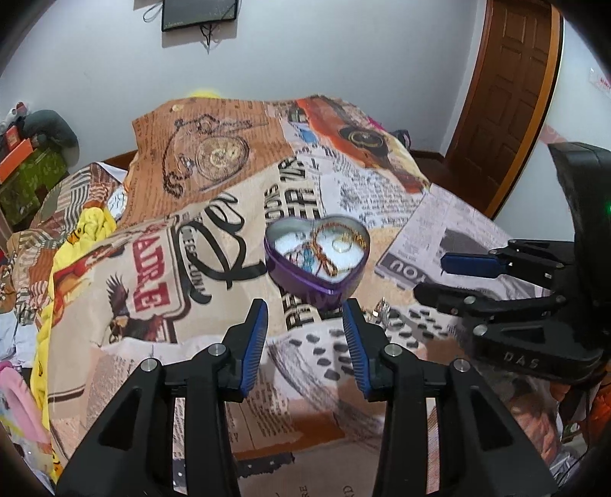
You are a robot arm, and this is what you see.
**Between the point at (x=170, y=332) and the heart-shaped tin located at (x=317, y=256), how far is it? Answer in a sentence.**
A string stretched from the heart-shaped tin located at (x=317, y=256) to the point at (x=170, y=332) would measure 149mm.

**Between the point at (x=441, y=90) and the point at (x=453, y=246), how far is it? Answer in a sentence.**
A string stretched from the point at (x=453, y=246) to the point at (x=441, y=90) would measure 1961mm.

**Between the point at (x=317, y=414) and the point at (x=186, y=326), how far is it? Answer in a sentence.**
A string stretched from the point at (x=186, y=326) to the point at (x=317, y=414) would measure 135mm.

**Between the point at (x=314, y=445) and the point at (x=284, y=104), how far is it? Answer in a sentence.**
A string stretched from the point at (x=284, y=104) to the point at (x=314, y=445) would measure 875mm.

**Tell me how far into the scene the heart-shaped tin located at (x=317, y=256) sits, measured from the camera. Answer in a sentence.**
The heart-shaped tin located at (x=317, y=256) sits 207mm from the camera.

**how far away is the point at (x=284, y=104) from the camera in this shot
Answer in a sentence.**
The camera depth at the point at (x=284, y=104) is 717mm.

**How far is the point at (x=441, y=90) from where the picture was taken? Answer in a sentence.**
The camera is separated from the point at (x=441, y=90) by 1386mm.

**How far does the point at (x=453, y=246) lie from the point of view of this shot? Answer in a sentence.**
The distance from the camera to the point at (x=453, y=246) is 261mm.

